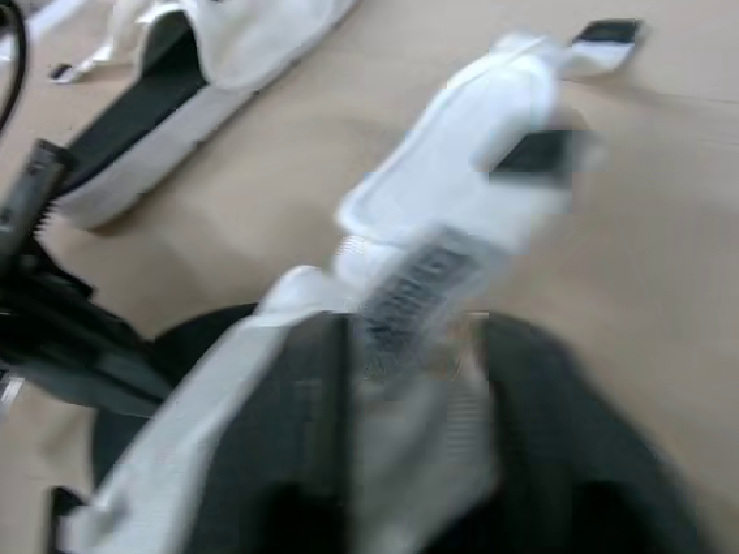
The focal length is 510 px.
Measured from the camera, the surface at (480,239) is 10.3 cm away.
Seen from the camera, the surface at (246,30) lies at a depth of 29.2 cm.
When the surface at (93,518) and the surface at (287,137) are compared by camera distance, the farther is the surface at (287,137).
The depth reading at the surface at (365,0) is 34.3 cm.
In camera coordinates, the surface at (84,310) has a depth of 16.7 cm.
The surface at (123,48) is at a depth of 35.5 cm.
